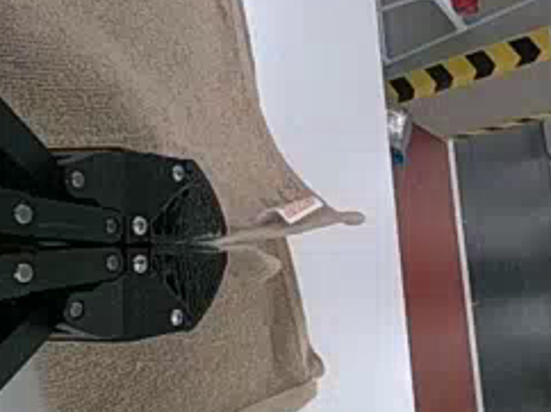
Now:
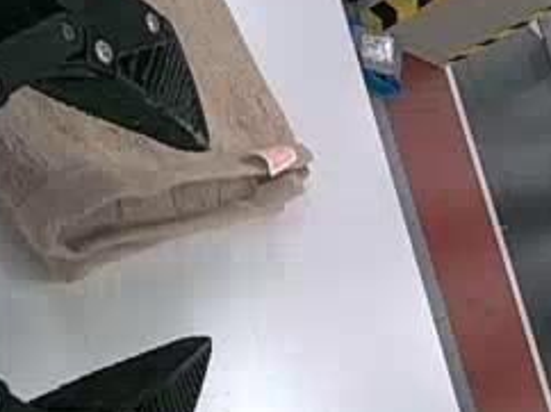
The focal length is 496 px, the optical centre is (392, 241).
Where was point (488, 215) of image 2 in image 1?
[462, 284]
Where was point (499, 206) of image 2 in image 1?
[474, 275]
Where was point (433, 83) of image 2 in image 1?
[434, 154]
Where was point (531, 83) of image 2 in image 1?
[523, 160]
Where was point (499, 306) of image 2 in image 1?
[457, 380]
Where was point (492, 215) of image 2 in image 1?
[466, 285]
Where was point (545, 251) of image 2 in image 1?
[508, 325]
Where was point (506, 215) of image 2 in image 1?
[479, 287]
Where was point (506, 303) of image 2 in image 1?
[464, 379]
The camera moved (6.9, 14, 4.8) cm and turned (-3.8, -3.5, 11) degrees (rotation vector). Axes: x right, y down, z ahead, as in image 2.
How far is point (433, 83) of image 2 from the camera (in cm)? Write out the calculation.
In image 1: (434, 154)
Lens distortion: small
Corrected for the turn = (434, 154) rotated by (3.8, 3.5, -11) degrees = (444, 110)
Shift in y = 110 - 83 = 27 px
Pixels from centre = 110 - 241 = -131 px
Depth = (focal length × move down - pixels from centre × move ahead) / shift = (496 × 14 - (-131) × 4.8) / 27 = (6944 - (-628.8)) / 27 = 7572.8 / 27 = 280.5 cm
